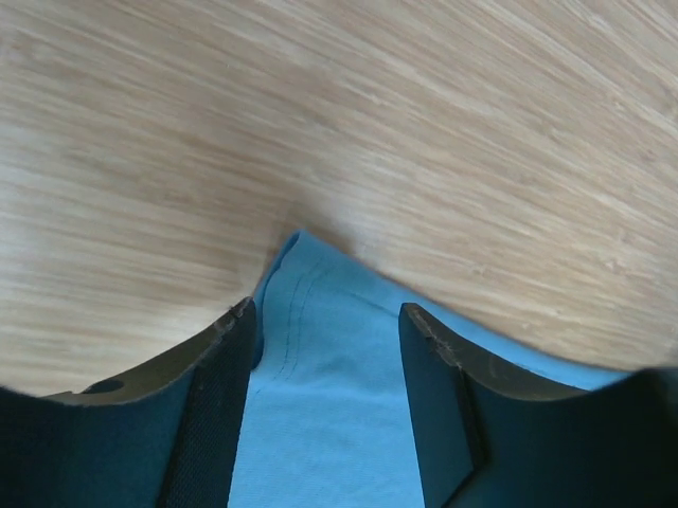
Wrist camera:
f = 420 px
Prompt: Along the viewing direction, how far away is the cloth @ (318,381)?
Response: 18.2 cm.

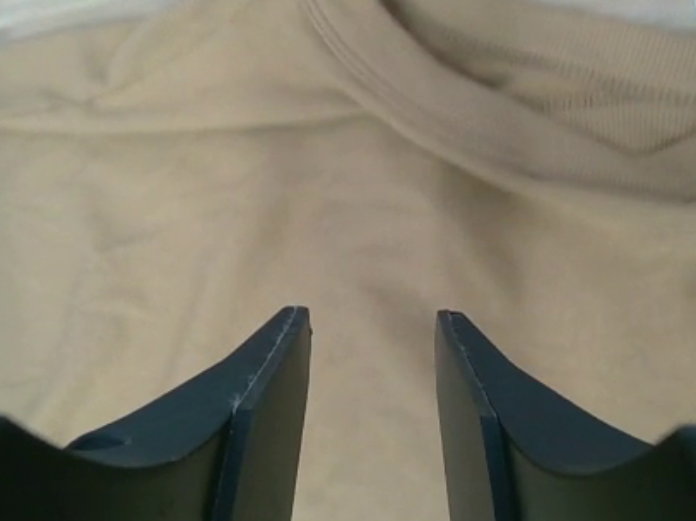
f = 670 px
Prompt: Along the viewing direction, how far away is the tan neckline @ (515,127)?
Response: 23.9 cm.

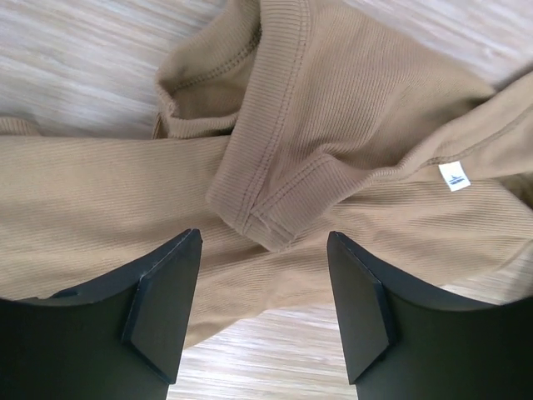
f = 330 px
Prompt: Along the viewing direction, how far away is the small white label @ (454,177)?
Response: 17.9 cm.

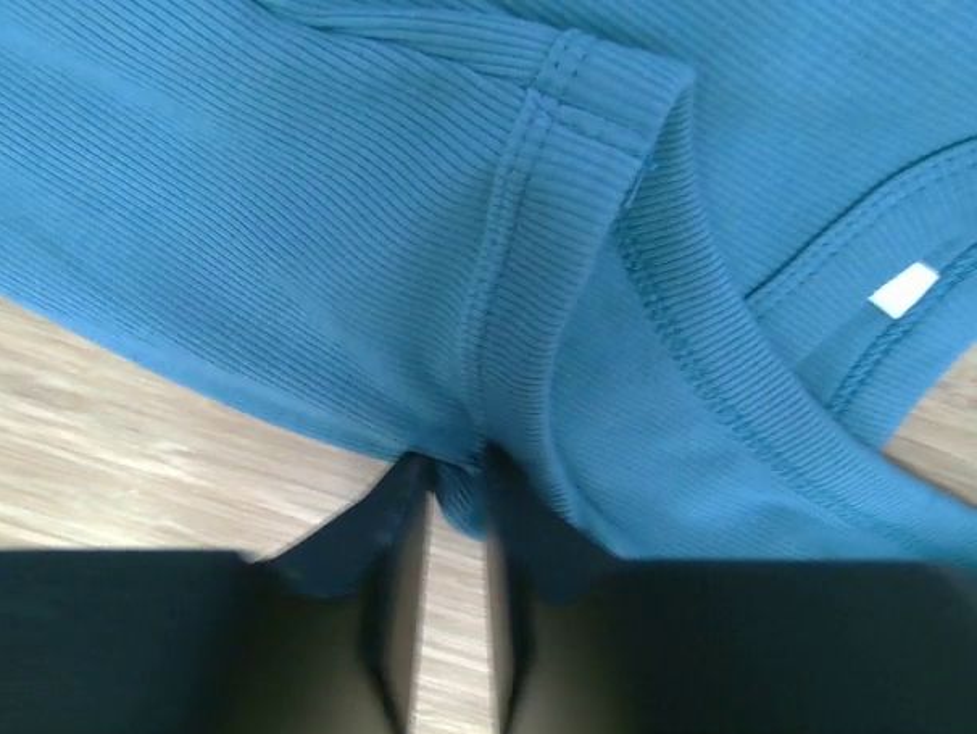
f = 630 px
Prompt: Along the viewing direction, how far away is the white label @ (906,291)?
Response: 13.4 cm.

